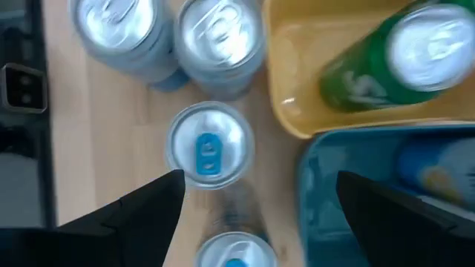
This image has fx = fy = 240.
Say the yellow tray at (315, 27) is blown leftward. Does it drift toward the middle or the edge of the image?
the middle
If x were measured leftward from the right edge, which of the yellow tray at (315, 27) and the image centre would have the higher x, the centre or the object?
the centre
